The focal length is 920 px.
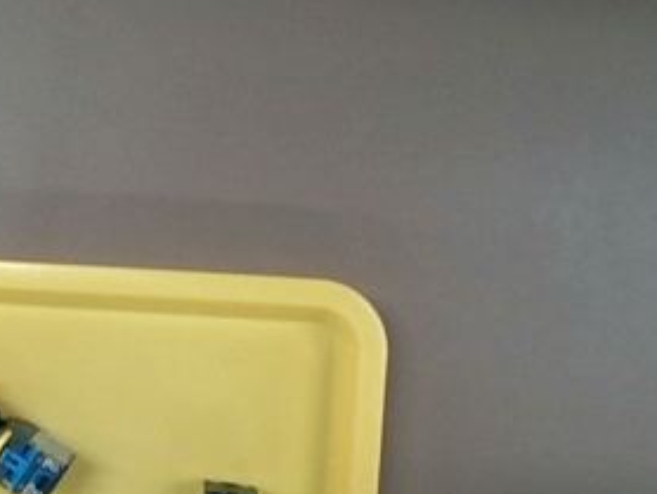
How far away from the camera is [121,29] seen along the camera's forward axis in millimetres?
495

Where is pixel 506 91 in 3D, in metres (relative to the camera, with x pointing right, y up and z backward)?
(0.095, 0.084, -0.521)

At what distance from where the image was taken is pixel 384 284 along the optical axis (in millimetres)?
509

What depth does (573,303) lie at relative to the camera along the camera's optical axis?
1.713 ft

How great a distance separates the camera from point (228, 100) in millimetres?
501

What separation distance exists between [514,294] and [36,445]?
0.884 feet

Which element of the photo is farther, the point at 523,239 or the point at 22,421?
the point at 523,239

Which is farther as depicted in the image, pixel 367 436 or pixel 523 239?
pixel 523 239

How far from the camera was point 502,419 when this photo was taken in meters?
0.515

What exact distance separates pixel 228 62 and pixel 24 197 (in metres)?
0.133

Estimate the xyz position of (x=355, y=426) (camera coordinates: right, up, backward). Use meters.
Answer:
(0.013, -0.094, -0.480)

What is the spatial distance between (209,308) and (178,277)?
0.028 m

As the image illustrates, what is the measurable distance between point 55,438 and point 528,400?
0.260 m

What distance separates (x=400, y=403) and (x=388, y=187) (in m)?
0.118

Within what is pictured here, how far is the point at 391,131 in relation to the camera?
51.2 cm

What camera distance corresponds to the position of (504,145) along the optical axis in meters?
0.520

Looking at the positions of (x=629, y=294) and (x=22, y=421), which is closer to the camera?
(x=22, y=421)

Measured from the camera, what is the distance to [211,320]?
19.50 inches

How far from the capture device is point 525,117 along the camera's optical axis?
52.2 centimetres

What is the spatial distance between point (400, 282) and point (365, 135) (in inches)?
3.23

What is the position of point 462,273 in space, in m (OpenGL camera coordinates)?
(0.071, -0.015, -0.515)
